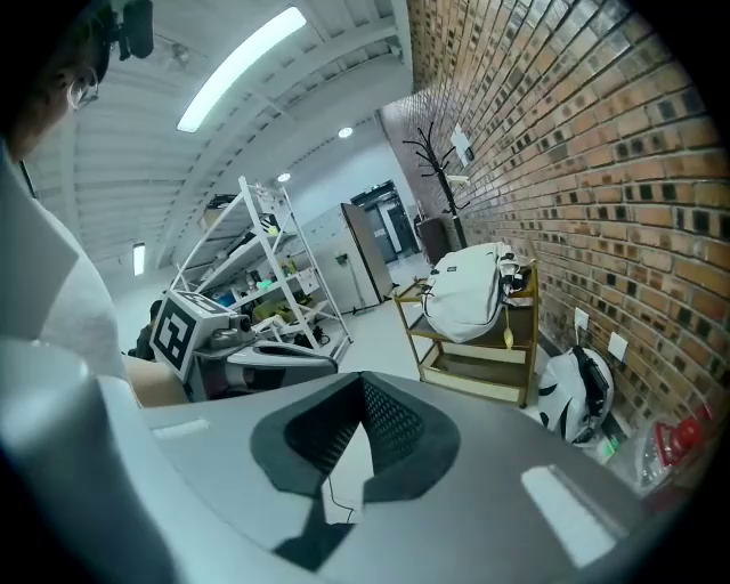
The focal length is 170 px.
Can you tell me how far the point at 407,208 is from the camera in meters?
5.40

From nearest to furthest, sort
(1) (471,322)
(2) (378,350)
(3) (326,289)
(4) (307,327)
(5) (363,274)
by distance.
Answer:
(1) (471,322), (4) (307,327), (2) (378,350), (3) (326,289), (5) (363,274)

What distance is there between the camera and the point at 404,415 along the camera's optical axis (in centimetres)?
6.4

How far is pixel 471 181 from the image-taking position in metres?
1.24

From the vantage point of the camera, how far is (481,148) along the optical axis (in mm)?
836

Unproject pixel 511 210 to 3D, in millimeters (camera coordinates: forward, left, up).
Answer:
(852, -950, 516)

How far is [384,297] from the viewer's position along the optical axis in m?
3.07

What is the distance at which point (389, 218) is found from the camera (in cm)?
579.7

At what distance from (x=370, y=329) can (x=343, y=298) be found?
101.9 cm

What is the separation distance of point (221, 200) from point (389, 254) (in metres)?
5.32

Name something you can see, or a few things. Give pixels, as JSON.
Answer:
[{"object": "strip light", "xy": [240, 69]}]

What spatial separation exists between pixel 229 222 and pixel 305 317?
48.93 inches

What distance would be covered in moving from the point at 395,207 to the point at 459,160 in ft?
15.47

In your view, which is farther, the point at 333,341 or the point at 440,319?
the point at 333,341

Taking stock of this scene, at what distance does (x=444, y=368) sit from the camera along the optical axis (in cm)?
106.0

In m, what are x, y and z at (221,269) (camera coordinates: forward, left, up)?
(1.475, 1.479, 0.211)

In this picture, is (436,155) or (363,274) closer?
(436,155)

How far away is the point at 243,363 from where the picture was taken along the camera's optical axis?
0.413ft
